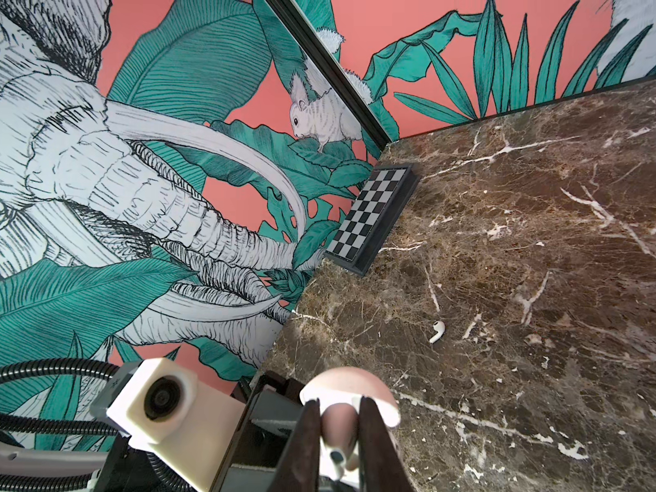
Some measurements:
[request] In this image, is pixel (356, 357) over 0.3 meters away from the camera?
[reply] Yep.
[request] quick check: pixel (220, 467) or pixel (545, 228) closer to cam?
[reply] pixel (220, 467)
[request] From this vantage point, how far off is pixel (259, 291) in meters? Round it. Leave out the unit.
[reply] 0.70
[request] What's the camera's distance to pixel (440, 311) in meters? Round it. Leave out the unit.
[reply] 0.41
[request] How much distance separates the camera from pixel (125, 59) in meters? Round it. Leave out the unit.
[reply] 0.52
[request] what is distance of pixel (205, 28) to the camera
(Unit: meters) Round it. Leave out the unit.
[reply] 0.58
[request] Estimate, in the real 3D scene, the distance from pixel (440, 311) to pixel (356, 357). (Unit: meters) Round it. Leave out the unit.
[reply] 0.16
